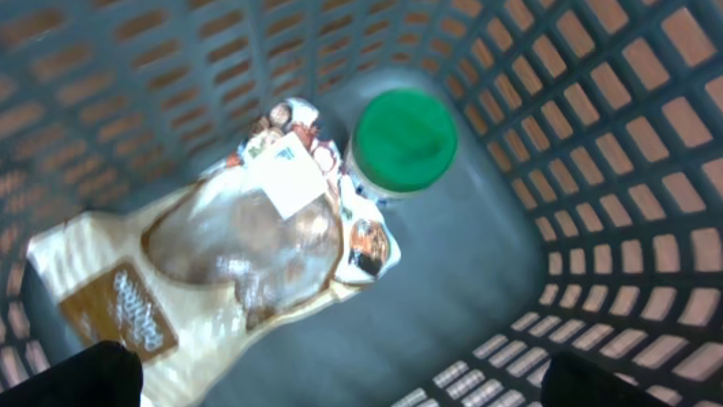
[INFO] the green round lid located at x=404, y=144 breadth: 6.4 cm
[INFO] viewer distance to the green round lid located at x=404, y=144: 28.3 cm
